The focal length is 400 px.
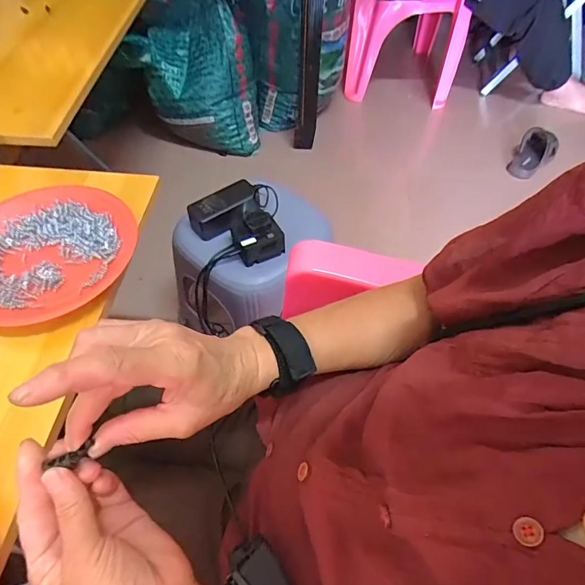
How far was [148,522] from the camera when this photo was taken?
261mm

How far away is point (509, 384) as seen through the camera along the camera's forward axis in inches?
8.17

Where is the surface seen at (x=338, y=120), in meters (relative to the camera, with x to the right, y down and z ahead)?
(0.159, -0.598, 1.469)

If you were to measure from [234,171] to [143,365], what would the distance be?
1345 mm

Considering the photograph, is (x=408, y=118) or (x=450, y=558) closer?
(x=450, y=558)

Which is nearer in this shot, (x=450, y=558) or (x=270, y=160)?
(x=450, y=558)

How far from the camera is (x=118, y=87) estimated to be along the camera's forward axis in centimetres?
123.8

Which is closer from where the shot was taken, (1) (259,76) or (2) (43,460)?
(2) (43,460)

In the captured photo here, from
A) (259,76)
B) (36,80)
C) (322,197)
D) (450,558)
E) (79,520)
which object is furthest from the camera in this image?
(322,197)

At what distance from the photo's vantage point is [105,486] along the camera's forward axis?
244 mm

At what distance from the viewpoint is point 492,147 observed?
1552 mm

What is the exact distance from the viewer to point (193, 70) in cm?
125.4

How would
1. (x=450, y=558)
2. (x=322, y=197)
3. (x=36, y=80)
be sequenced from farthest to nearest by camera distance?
(x=322, y=197) > (x=36, y=80) > (x=450, y=558)

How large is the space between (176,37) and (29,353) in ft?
3.875

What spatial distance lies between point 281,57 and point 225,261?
919mm

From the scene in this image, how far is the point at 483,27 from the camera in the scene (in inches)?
59.34

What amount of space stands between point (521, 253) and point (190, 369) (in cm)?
20.7

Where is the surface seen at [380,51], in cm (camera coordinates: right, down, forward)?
(32.1, -87.7, 155.7)

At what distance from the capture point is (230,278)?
2.291 ft

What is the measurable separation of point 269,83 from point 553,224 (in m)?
1.340

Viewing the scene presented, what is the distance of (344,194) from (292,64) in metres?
0.456

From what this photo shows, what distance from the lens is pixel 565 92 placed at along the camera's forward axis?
1526 millimetres

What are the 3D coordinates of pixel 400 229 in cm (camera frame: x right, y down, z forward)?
(41.1, -23.4, 157.4)
